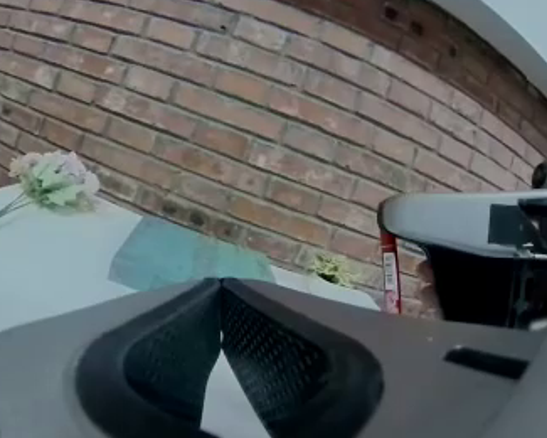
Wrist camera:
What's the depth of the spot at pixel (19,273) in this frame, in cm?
21.3
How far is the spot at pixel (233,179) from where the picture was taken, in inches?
20.2
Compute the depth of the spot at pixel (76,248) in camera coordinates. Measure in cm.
31.0
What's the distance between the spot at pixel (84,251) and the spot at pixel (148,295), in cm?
32.2
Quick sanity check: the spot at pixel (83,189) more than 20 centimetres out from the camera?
Yes
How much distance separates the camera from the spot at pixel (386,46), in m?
0.476
